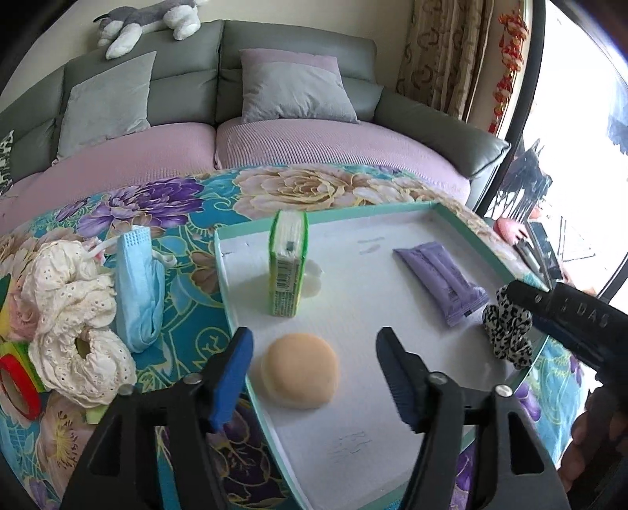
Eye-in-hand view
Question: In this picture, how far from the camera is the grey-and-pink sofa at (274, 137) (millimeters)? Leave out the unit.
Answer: 518

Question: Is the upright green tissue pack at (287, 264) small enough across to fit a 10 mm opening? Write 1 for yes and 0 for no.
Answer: 0

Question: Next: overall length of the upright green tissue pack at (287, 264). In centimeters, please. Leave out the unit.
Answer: 8

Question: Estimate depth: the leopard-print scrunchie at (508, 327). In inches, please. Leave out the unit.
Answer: 6

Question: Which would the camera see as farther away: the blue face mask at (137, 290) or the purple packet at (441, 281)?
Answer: purple packet

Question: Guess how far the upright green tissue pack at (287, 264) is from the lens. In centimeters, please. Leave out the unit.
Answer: 14

